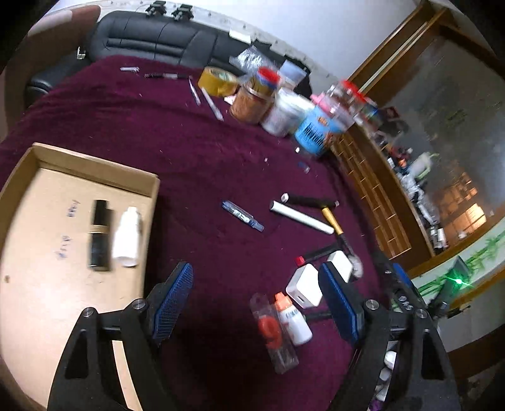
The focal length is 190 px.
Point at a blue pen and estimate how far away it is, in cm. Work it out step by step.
Position in the image: (243, 216)
Opposite edges: (222, 201), (264, 230)
Apparent span = sqrt((264 - 222)**2 + (230 - 201)**2) = 51 px
Real span ~ 6.9 cm
Depth = focal length * real span / apparent span = 190 * 6.9 / 51 = 25.7 cm
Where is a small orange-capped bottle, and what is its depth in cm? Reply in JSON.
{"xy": [291, 319], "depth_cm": 19.9}
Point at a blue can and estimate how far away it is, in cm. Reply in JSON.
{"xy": [315, 129], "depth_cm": 40.9}
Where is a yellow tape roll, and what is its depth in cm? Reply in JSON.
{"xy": [218, 80], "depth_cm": 39.4}
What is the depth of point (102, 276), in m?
0.14
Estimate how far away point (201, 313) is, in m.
0.17
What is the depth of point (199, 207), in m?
0.24
